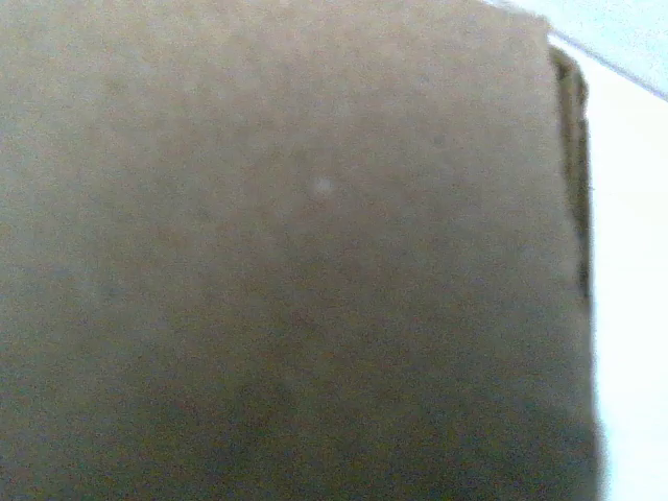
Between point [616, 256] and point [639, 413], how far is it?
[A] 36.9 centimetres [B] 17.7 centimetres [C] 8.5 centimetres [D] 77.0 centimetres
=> [C]
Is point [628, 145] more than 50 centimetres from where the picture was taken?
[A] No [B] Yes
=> [A]
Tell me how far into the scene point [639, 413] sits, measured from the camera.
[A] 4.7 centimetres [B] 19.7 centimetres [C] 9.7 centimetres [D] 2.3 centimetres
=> [B]
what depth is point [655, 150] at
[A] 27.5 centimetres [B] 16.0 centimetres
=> [A]
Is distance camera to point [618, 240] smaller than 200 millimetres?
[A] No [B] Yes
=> [A]
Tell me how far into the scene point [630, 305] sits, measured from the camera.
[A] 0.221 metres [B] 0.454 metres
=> [A]
